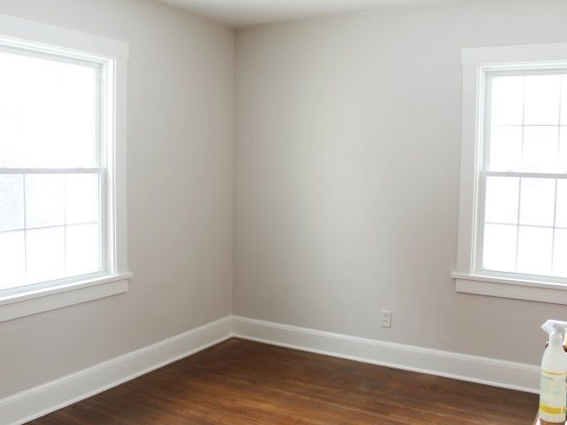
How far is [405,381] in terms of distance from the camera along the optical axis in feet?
13.0

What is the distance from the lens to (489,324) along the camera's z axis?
3.93 meters

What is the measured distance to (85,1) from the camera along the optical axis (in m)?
3.57

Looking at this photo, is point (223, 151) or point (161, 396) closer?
point (161, 396)

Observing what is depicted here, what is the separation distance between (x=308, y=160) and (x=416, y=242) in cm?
109

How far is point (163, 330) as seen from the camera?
4307 mm

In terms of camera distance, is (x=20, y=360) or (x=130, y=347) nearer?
(x=20, y=360)

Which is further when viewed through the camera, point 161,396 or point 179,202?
point 179,202

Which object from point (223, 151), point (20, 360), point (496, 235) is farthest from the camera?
point (223, 151)

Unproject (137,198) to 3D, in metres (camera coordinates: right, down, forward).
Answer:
(-1.02, -0.10, 4.03)

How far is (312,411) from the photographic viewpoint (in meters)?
3.50

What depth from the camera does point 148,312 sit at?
4168 millimetres

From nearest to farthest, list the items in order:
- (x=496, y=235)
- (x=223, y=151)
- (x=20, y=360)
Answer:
(x=20, y=360) → (x=496, y=235) → (x=223, y=151)

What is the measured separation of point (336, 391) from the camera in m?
3.80

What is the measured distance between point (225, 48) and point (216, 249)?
169cm

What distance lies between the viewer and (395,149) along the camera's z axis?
4.19m

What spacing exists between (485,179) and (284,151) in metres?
1.60

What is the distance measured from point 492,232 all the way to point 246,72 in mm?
2366

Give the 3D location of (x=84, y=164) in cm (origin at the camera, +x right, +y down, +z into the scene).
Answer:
(-128, -31, 374)

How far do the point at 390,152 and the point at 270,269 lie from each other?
4.69ft

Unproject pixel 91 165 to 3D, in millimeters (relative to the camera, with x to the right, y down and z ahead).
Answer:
(-1254, -309, 3791)

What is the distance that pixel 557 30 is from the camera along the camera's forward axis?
361 cm

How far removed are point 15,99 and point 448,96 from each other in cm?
276
